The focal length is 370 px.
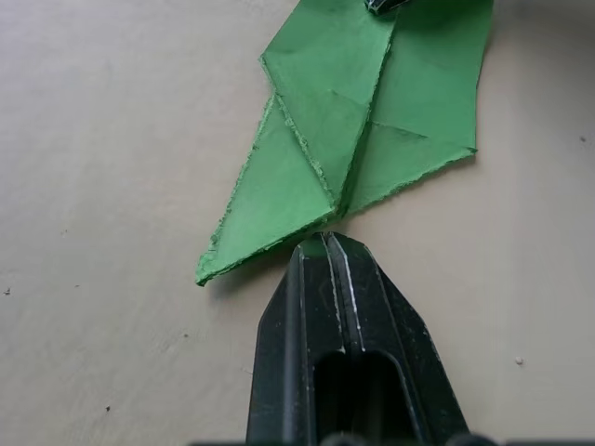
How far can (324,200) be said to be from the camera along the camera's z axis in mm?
104

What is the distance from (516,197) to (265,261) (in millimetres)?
89

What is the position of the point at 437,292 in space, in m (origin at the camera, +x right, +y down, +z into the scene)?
(0.041, 0.021, 0.107)

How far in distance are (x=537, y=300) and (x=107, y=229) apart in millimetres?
128

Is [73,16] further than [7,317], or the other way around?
[73,16]

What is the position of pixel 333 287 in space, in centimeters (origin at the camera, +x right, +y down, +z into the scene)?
(0.7, 1.2, 7.0)

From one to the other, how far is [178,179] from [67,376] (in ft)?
0.186

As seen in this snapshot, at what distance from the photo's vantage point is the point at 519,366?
102 mm

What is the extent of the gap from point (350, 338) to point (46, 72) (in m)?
0.127

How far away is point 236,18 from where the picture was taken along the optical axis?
0.137 metres

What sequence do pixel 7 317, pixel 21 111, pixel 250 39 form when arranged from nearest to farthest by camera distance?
pixel 7 317, pixel 21 111, pixel 250 39

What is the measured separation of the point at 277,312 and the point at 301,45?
102 millimetres

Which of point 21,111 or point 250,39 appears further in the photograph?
point 250,39

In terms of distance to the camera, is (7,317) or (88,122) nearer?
(7,317)

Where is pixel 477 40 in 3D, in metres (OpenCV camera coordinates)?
(0.073, -0.073, 0.146)

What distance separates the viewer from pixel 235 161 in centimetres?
11.1

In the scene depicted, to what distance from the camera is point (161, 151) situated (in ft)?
0.362

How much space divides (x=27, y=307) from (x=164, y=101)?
7.1 centimetres

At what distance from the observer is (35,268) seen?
3.63 inches

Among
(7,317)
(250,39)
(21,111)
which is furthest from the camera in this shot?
(250,39)

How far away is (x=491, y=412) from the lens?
3.76 inches

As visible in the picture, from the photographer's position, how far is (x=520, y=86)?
0.146 m

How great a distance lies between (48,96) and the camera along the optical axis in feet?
0.374
